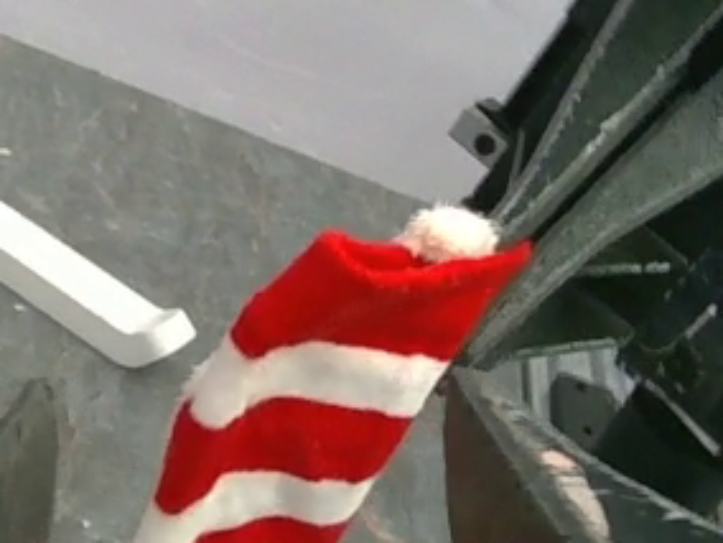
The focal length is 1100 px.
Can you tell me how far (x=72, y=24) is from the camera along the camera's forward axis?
30.46 inches

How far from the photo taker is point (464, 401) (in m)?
0.139

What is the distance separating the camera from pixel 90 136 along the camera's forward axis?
0.677 m

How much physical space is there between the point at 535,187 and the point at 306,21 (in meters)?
0.568

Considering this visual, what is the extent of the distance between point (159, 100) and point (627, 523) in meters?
0.693

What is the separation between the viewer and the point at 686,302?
266 mm

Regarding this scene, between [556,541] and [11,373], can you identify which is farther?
[11,373]

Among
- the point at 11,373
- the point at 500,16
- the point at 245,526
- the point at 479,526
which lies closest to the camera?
the point at 479,526

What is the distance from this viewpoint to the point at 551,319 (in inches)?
9.47

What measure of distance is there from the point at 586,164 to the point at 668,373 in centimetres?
28.5

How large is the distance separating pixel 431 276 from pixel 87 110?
1.885 feet

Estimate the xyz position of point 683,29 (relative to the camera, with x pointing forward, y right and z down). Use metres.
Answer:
(0.230, 0.065, -0.049)

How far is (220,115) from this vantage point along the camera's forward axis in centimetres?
80.0

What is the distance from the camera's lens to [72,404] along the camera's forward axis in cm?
48.1

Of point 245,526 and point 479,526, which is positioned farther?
point 245,526

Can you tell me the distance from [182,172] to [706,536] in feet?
2.017

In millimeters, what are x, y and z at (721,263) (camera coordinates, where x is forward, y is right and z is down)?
(260, 82, -2)

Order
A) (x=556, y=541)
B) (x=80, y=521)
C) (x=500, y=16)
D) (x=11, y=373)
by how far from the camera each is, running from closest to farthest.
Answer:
(x=556, y=541), (x=80, y=521), (x=11, y=373), (x=500, y=16)

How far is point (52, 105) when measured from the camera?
2.266ft

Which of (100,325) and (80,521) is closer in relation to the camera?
(80,521)

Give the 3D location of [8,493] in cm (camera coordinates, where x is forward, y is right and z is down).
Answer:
(12.1, -4.0, 2.5)

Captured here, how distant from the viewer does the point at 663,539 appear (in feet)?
0.298

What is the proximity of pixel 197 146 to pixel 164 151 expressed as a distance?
2.8cm
